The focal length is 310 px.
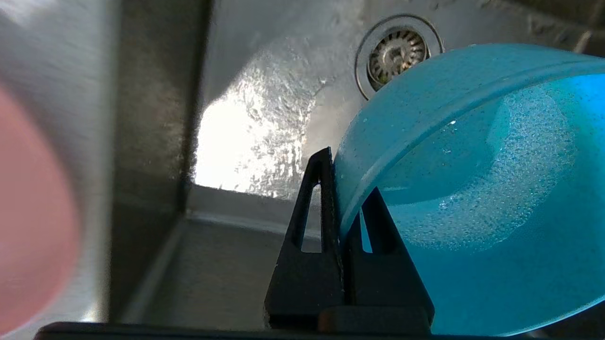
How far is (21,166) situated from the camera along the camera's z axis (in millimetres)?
164

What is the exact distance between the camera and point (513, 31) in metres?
0.389

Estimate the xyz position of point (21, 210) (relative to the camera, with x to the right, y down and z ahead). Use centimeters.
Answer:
(-16.2, 2.0, 17.4)

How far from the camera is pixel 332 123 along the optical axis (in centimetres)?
40.6

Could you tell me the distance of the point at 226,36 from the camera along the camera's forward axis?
0.348 m

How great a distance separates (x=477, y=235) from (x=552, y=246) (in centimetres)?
3.6

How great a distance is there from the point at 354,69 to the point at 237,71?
5.68 inches

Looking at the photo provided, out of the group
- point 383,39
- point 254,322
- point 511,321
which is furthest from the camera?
point 383,39

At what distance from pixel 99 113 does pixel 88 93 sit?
0.038ft

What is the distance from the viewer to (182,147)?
0.370 meters

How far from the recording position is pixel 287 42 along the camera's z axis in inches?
14.15

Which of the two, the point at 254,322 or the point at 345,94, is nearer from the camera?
the point at 254,322

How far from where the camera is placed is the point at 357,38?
367mm

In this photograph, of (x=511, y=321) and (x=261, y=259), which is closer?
(x=511, y=321)

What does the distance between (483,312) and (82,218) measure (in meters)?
0.238

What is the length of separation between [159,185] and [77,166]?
143 mm

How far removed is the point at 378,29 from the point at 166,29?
24.3 cm

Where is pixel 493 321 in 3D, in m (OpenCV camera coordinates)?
(0.103, 0.080, 0.165)

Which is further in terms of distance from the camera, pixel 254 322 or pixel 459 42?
pixel 459 42

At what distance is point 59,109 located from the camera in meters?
0.158

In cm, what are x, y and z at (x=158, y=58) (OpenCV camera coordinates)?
(-11.1, -9.0, 23.4)

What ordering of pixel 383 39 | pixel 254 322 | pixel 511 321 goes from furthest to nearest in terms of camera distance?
pixel 383 39, pixel 254 322, pixel 511 321

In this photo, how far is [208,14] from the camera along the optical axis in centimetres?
33.0
